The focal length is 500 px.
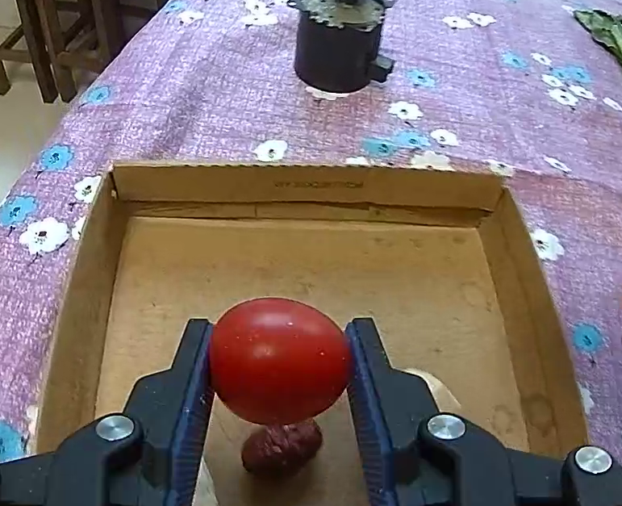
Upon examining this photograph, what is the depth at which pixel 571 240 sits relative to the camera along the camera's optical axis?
0.827 ft

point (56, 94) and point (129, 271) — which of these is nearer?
point (129, 271)

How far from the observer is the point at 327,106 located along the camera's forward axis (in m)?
0.285

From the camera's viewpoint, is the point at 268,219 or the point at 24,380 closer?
the point at 24,380

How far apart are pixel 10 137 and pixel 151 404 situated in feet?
4.374

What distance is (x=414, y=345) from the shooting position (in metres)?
0.205

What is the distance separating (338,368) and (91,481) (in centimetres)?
5.3

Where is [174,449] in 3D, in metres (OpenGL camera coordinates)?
(-0.022, -0.032, -0.075)

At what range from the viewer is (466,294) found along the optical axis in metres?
0.223

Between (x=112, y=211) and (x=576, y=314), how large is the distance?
8.90 inches

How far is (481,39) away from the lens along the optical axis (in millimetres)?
357

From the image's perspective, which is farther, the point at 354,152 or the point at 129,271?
the point at 354,152

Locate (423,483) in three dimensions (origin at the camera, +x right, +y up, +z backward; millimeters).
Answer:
(18, -37, -72)

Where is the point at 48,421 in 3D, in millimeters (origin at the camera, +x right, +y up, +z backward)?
(-85, -58, -141)

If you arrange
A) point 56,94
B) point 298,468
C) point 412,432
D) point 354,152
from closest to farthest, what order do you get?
point 412,432
point 298,468
point 354,152
point 56,94

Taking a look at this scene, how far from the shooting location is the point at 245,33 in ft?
1.008

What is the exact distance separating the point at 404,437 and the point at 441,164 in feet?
0.691

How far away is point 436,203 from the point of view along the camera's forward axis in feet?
0.745

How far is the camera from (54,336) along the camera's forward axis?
6.07 inches

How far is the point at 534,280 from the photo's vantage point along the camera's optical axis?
0.199 meters

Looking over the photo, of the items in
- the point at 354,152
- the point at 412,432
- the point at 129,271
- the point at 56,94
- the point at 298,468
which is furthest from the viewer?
the point at 56,94

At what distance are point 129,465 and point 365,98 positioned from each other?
264 mm

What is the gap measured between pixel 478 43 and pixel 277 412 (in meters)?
0.350
